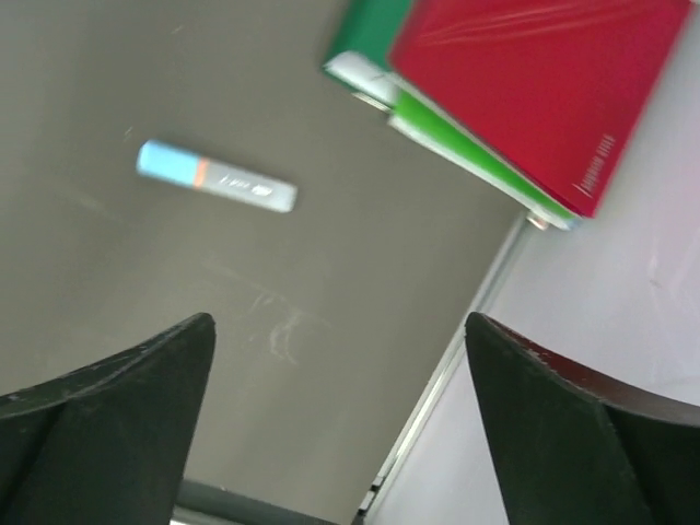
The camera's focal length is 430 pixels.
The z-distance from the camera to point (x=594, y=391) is 3.3 in.
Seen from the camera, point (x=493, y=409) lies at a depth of 4.8 in.
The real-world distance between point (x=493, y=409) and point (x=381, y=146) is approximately 11.7 in.
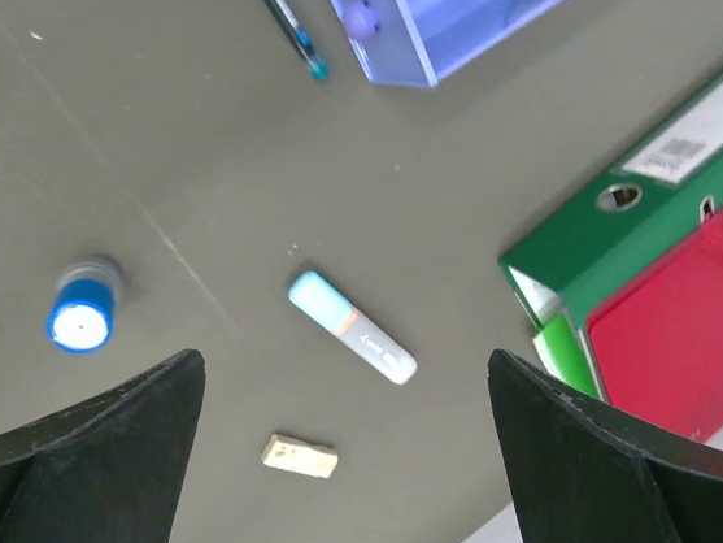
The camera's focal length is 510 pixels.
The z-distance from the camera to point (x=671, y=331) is 15.0 in.
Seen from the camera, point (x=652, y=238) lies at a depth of 13.2 in.
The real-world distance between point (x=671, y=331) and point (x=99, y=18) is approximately 16.6 in.
